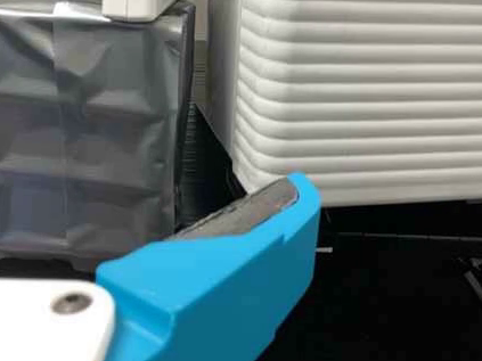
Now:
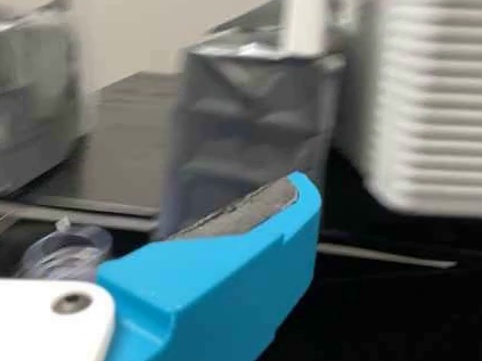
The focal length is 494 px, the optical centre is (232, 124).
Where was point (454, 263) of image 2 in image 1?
[332, 248]
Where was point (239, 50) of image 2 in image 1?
[49, 11]
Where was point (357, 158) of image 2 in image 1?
[228, 140]
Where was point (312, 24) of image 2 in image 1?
out of view
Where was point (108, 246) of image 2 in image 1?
out of view
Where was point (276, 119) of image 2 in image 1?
[108, 101]
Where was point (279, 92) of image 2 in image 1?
[110, 66]
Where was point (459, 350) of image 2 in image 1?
[349, 316]
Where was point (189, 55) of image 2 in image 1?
out of view
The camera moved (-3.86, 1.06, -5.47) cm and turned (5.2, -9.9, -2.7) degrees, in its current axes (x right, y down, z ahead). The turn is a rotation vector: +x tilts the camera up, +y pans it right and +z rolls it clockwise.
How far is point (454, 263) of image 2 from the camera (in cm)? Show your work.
Same point in image 1: (332, 248)
Lens distortion: small
Without the rotation = (332, 248) rotated by (-5.2, 9.9, 2.7) degrees = (422, 312)
Parallax in y = 312 - 263 = 49 px
Pixels from centre = 312 - 124 = 188 px
Depth = (focal length * move down - pixels from centre * move ahead) / parallax = (494 * 1.06 - 188 * (-5.47)) / 49 = (523.64 - (-1028.36)) / 49 = 1552 / 49 = 31.7 cm
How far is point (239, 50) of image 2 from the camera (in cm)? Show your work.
Same point in image 1: (49, 11)
Lens distortion: small
Without the rotation = (49, 11) rotated by (-5.2, 9.9, 2.7) degrees = (147, 55)
Parallax in x = 147 - 239 = -92 px
Pixels from centre = 147 - 232 = -85 px
Depth = (focal length * move right - pixels from centre * move ahead) / parallax = (494 * (-3.86) - (-85) * (-5.47)) / (-92) = (-1906.84 - 464.95) / (-92) = -2371.79 / (-92) = 25.8 cm
